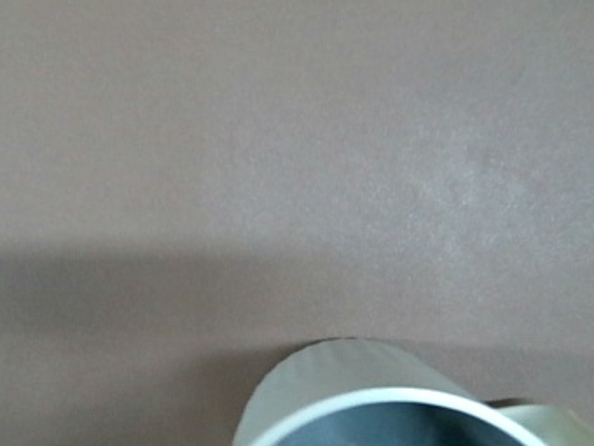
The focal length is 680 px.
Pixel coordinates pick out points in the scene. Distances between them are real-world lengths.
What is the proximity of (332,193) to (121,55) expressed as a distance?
84mm

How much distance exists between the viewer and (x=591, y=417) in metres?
0.227

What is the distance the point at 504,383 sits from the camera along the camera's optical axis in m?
0.226

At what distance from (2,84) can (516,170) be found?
0.172 metres

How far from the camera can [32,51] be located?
22.2 centimetres

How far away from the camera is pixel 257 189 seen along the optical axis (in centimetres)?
22.4

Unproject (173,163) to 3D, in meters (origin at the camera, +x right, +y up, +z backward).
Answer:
(-0.041, 0.020, -0.223)

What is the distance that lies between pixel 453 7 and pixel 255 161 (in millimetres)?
81

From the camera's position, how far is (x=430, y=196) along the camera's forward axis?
0.740 ft

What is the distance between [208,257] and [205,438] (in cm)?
6.1

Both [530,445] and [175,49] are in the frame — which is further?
[175,49]

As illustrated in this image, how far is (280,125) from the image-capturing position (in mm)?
224

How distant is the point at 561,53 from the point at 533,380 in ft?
0.352

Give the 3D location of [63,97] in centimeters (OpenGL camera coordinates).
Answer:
(-7.8, 4.2, -22.2)

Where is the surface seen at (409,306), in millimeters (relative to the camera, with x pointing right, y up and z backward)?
(37, -28, -225)

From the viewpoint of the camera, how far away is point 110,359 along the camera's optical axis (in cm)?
22.2

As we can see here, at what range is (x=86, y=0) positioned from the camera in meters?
0.223

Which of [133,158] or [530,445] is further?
[133,158]

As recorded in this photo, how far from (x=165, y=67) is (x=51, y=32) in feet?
0.131

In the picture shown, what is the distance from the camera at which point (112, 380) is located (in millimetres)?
222
